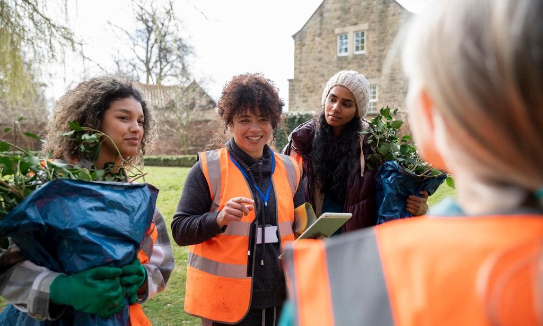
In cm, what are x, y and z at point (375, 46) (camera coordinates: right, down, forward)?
(560, -626, 2153)

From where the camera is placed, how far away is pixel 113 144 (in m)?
2.04

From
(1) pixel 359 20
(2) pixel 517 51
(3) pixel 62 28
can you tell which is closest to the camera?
(2) pixel 517 51

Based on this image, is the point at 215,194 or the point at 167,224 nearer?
the point at 215,194

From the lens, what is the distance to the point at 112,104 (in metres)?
2.28

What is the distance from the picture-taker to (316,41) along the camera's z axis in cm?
2298

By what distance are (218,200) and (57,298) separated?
1007mm

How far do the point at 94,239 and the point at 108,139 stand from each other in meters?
0.80

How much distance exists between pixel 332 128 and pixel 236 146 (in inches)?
35.2

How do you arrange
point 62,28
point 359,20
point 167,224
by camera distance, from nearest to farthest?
point 62,28 < point 167,224 < point 359,20

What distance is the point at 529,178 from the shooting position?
24.8 inches

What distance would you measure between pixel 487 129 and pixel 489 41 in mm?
134

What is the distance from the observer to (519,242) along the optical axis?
0.58 meters

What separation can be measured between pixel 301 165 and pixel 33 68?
99.7 inches

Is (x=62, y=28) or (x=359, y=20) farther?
(x=359, y=20)

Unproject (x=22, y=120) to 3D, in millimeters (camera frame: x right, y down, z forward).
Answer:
(-1183, -202, 1900)

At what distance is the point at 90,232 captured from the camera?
1565 mm

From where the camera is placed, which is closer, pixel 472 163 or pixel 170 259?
pixel 472 163

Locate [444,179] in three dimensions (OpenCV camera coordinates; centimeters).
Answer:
(120, 12, 277)

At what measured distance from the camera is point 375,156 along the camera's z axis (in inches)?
115

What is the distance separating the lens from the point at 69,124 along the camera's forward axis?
2.01 m

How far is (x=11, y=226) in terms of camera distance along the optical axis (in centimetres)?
149

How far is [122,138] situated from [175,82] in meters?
5.76
